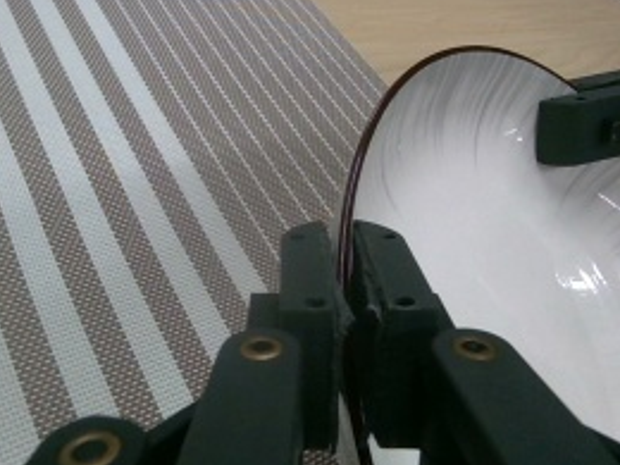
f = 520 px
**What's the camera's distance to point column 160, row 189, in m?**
0.217 m

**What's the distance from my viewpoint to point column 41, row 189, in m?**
0.196 m

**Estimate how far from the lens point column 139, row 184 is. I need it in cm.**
21.4 cm

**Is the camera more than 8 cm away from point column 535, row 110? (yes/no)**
yes

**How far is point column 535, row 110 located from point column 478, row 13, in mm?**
324 mm

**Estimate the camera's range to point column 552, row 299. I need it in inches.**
7.5 in

